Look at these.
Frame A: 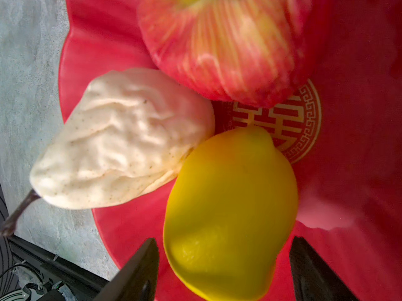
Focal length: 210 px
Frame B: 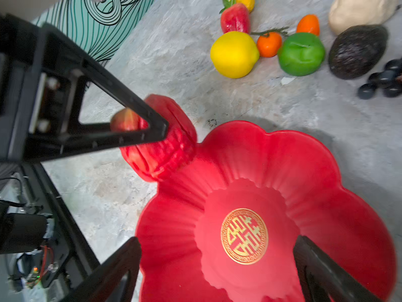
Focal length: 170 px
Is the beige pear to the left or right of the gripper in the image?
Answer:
right
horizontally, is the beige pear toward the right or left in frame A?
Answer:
left
